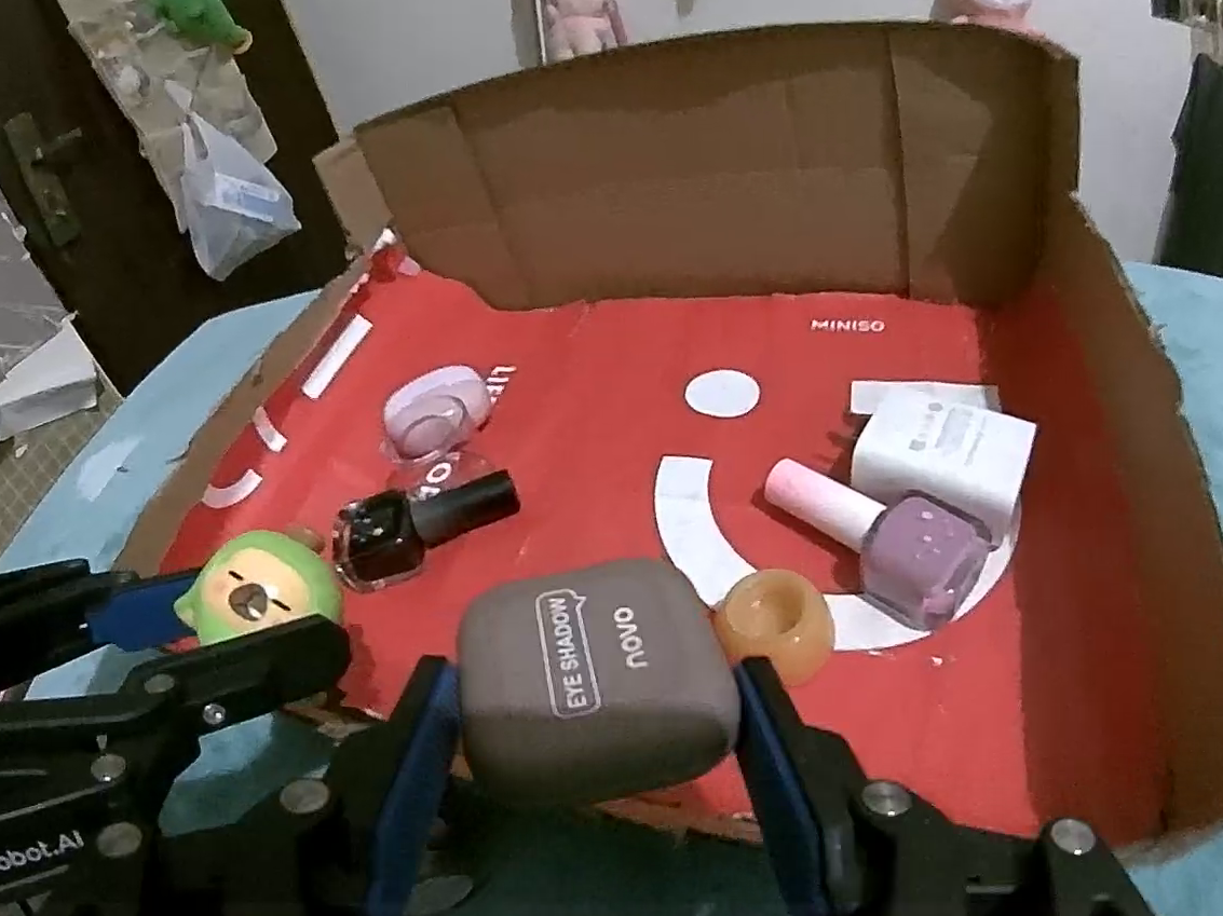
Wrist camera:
Give me the depth of the grey eyeshadow case. Answer in centimeters. Answer: About 11.0 centimeters
gripper aperture needed for the grey eyeshadow case (centimeters)? Answer: About 4.6 centimeters
